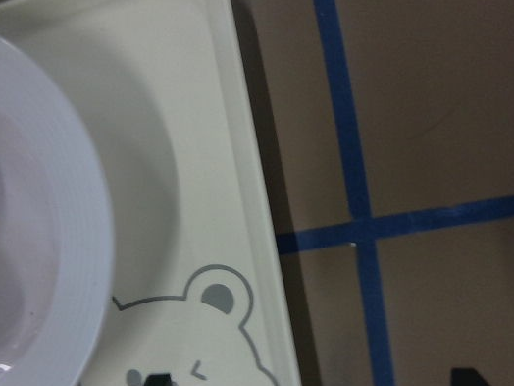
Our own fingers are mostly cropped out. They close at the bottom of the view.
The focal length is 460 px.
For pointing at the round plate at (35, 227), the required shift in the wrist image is up.
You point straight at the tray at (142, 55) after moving 79mm to the left and 131mm up.
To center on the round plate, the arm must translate left.
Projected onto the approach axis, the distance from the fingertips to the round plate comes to 89mm.
